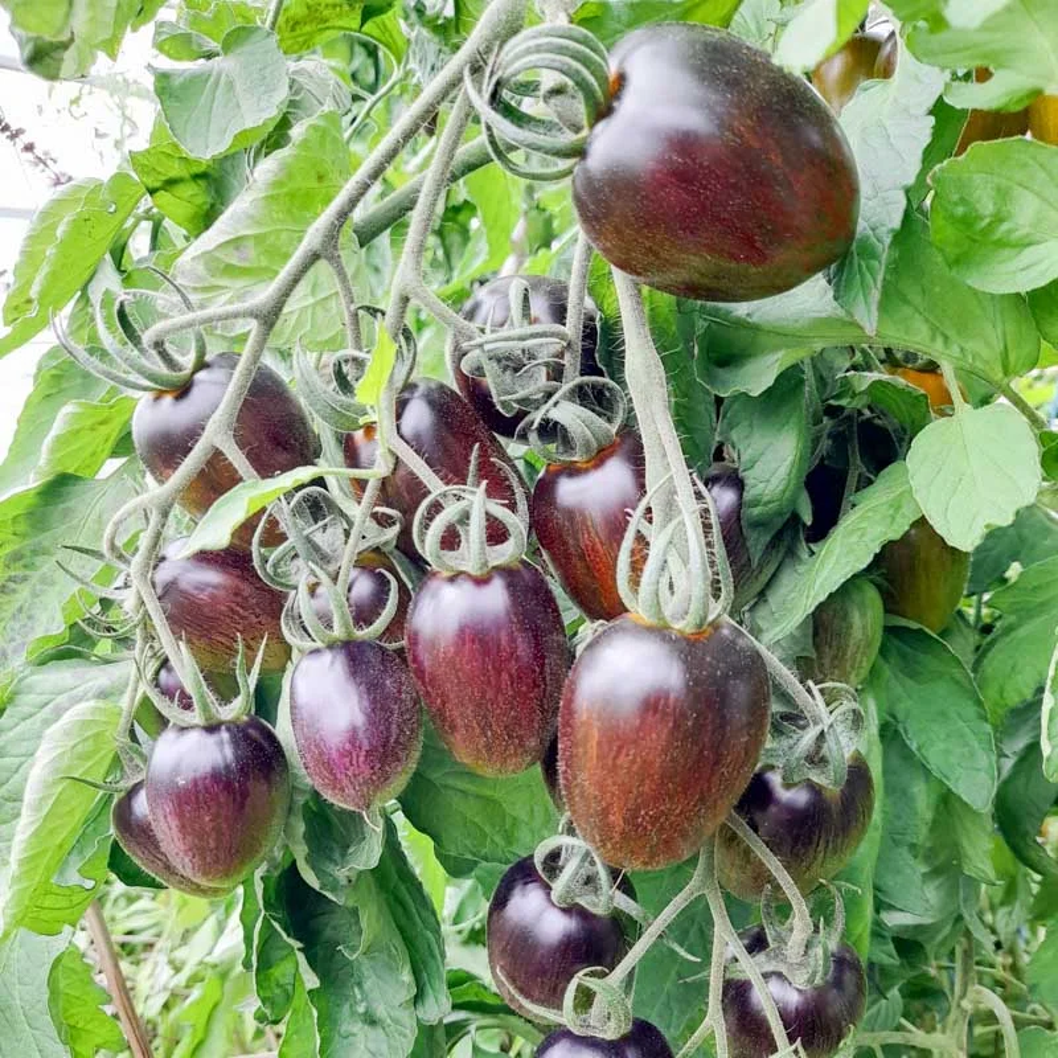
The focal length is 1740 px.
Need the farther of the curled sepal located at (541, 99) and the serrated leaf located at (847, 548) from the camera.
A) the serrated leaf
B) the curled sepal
A) the serrated leaf
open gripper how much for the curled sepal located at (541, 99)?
2.0 cm
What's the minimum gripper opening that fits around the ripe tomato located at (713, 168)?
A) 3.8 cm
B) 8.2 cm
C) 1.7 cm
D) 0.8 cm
A) 3.8 cm
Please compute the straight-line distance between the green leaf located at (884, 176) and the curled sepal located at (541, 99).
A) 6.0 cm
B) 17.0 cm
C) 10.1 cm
A) 6.0 cm
